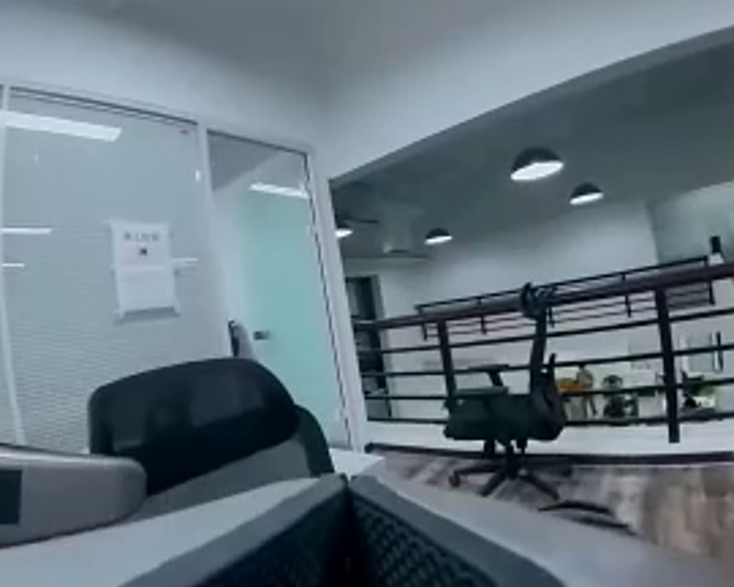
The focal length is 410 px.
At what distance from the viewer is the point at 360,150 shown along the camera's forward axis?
10.252 ft

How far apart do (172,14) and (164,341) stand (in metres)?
2.177

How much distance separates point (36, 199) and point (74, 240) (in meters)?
0.273

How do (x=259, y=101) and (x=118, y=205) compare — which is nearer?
(x=118, y=205)

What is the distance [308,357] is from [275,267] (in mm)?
747

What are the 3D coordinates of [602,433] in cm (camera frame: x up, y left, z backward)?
(-87.4, -146.3, -230.2)

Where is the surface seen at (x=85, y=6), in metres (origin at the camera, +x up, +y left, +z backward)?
(1.702, 1.661, -1.815)

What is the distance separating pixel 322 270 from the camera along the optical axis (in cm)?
310.6

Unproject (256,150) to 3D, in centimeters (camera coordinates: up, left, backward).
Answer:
(104.8, 80.4, -283.8)

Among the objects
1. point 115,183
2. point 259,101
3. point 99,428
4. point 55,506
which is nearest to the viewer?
point 55,506

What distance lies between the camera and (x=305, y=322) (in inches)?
122.45

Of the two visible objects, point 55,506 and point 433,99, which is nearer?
point 55,506

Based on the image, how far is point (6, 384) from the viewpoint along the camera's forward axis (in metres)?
1.426

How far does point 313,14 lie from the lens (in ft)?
10.378

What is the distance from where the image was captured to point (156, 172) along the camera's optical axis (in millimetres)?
2126

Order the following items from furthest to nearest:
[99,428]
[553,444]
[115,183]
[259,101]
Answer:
[259,101]
[553,444]
[115,183]
[99,428]

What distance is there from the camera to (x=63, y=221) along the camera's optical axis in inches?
67.04

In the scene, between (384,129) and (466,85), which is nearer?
(466,85)

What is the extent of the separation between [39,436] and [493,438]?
2.136 m

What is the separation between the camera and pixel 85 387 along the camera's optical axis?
5.586ft

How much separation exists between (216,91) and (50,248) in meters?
1.562

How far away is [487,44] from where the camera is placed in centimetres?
240.2

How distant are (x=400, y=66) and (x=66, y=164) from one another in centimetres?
235.3
